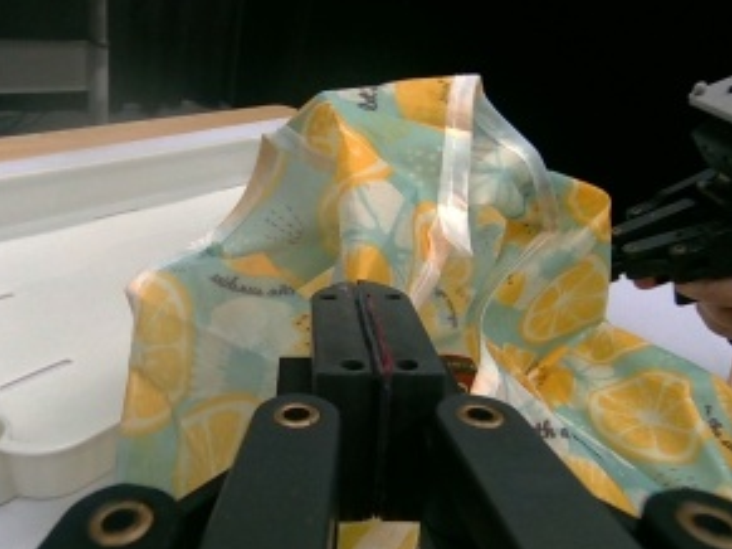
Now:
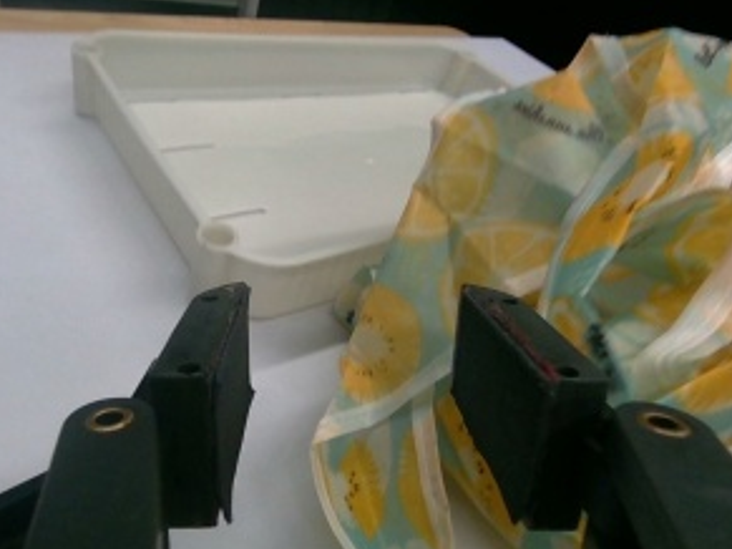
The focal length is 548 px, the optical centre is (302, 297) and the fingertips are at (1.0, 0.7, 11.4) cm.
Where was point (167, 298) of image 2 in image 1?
out of view
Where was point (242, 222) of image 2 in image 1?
[38, 386]
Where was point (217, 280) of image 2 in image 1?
out of view
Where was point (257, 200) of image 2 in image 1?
[62, 350]
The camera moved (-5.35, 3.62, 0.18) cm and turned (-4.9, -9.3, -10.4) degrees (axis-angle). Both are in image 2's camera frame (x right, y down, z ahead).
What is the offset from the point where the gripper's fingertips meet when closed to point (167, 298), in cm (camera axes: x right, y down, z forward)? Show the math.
Match in image 1: out of view, so can't triangulate
Estimated depth ≈ 23.5 cm
Right of the camera = (x − centre x) × depth / focal length = (167 − 302) × 23.5 / 548 = -5.8 cm
Down from the camera = (y − centre y) × depth / focal length = (298 − 297) × 23.5 / 548 = 0.0 cm
From the fingertips = (right, down, depth) − fingertips = (-5.8, 0.0, 23.5) − (1.0, 0.7, 11.4) = (-6.8, -0.7, 12.1) cm
Between the fingers? no
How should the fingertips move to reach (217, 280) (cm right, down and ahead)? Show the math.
Match in image 1: out of view, so can't triangulate
Estimated depth ≈ 22.0 cm
Right of the camera = (x − centre x) × depth / focal length = (217 − 302) × 22.0 / 548 = -3.4 cm
Down from the camera = (y − centre y) × depth / focal length = (280 − 297) × 22.0 / 548 = -0.7 cm
From the fingertips = (right, down, depth) − fingertips = (-3.4, -0.7, 22.0) − (1.0, 0.7, 11.4) = (-4.4, -1.4, 10.6) cm
Between the fingers? no
